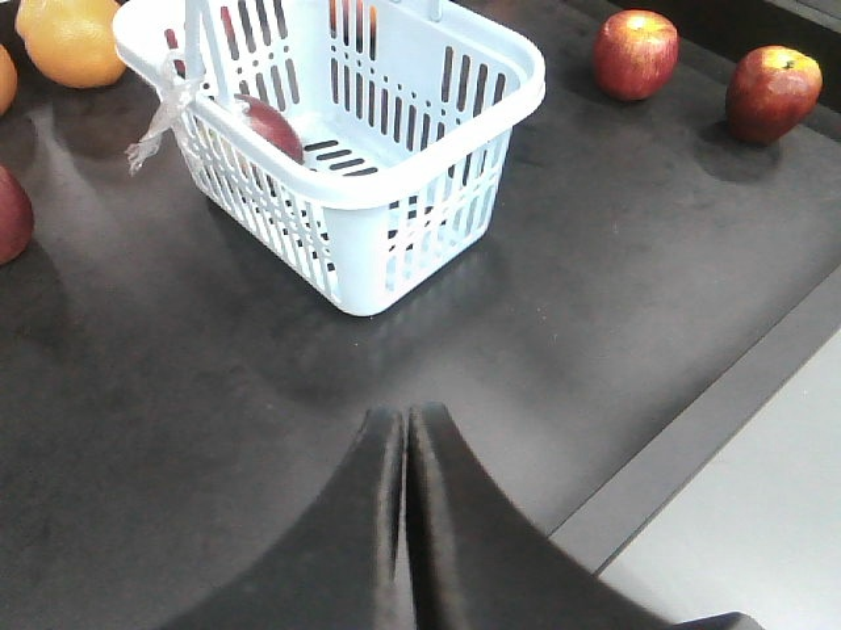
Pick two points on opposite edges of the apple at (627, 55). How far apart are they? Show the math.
True size ≈ 7.5 cm
Edge pixels: (593, 55), (677, 55)
Size in pixels = 677 - 593 = 84 px
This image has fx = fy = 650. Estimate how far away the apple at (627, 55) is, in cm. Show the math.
Depth = focal length · true size / size in pixels = 650 · 7.5 / 84 = 58.0 cm
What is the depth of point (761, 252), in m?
0.51
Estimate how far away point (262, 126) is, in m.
0.50
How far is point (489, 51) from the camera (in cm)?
44.3
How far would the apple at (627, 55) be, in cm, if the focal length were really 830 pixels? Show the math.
Depth = focal length · true size / size in pixels = 830 · 7.5 / 84 = 74.1 cm
